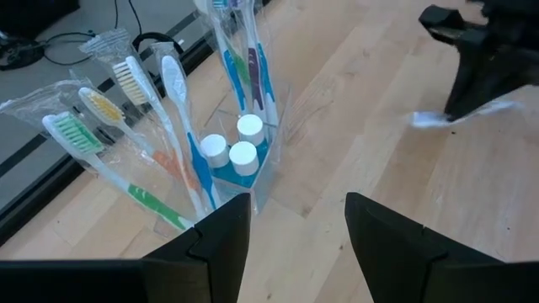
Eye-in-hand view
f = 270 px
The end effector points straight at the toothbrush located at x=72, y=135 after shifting 0.118 meters to the left and 0.015 meters up.
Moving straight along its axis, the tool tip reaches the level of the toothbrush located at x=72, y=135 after 0.044 meters.
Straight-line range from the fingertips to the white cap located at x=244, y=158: 0.113 meters.
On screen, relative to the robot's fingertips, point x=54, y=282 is lower.
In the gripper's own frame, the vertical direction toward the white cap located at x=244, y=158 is down.
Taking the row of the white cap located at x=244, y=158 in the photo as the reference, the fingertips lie below it.
